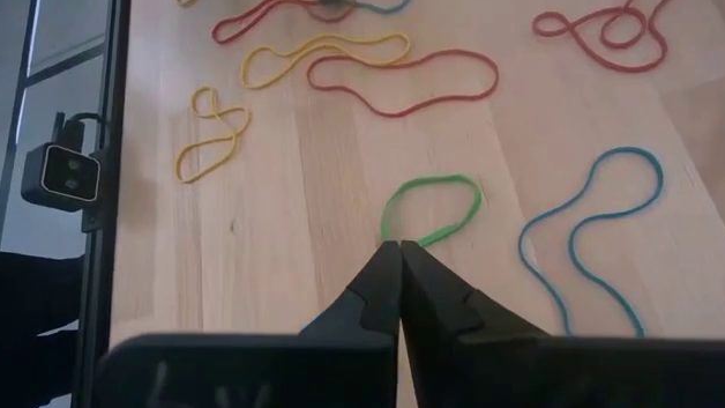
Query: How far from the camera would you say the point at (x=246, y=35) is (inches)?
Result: The depth is 13.4 in.
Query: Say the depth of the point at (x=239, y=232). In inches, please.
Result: It's 11.1 in away.
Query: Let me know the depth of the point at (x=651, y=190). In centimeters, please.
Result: The camera is 20.5 cm from the point at (x=651, y=190).
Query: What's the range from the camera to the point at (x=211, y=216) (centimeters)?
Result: It's 29.4 cm away.
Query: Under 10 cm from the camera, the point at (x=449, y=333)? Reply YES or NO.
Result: YES
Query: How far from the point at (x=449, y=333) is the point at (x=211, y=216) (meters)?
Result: Close to 0.267 m.
